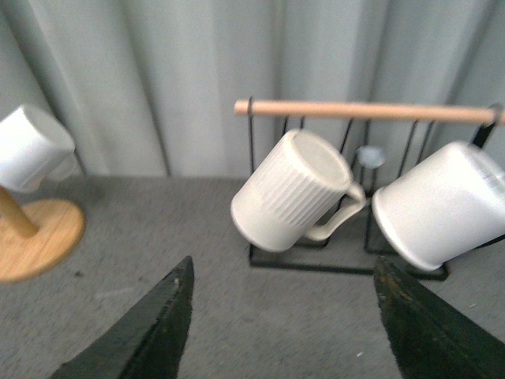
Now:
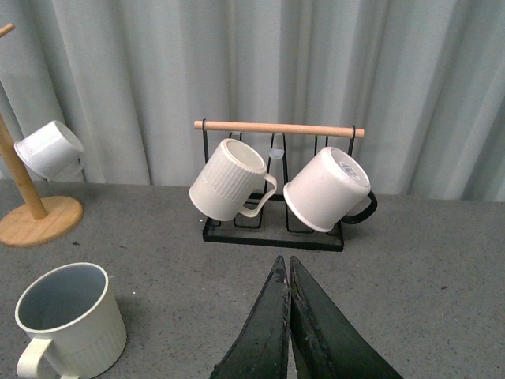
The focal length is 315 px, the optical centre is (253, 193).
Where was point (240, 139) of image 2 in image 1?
[302, 124]
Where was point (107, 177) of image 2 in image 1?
[111, 167]
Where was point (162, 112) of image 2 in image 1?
[178, 80]
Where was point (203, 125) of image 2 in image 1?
[249, 107]
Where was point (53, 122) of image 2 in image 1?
[21, 109]
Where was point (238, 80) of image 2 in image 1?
[289, 28]
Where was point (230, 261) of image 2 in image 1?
[292, 301]
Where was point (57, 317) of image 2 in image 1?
out of view
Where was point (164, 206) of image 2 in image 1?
[190, 210]
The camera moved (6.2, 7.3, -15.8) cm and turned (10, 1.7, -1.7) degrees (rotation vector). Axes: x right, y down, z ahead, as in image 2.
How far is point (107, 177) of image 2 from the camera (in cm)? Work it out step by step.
Same point in image 1: (111, 167)
Lens distortion: small
Corrected for the turn = (111, 167) rotated by (-10, -1.7, 1.7) degrees = (100, 218)
Shift in y = 218 - 177 = 41 px
Pixels from centre = 218 - 193 = 25 px
Depth = (focal length * move down - pixels from centre * move ahead) / shift = (315 * 7.3 - 25 * (-15.8)) / 41 = (2299.5 - (-395)) / 41 = 2694.5 / 41 = 65.7 cm
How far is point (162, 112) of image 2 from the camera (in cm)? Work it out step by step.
Same point in image 1: (178, 80)
Lens distortion: small
Corrected for the turn = (178, 80) rotated by (-10, -1.7, 1.7) degrees = (174, 136)
Shift in y = 136 - 112 = 24 px
Pixels from centre = 136 - 193 = -57 px
Depth = (focal length * move down - pixels from centre * move ahead) / shift = (315 * 7.3 - (-57) * (-15.8)) / 24 = (2299.5 - 900.6) / 24 = 1398.9 / 24 = 58.3 cm
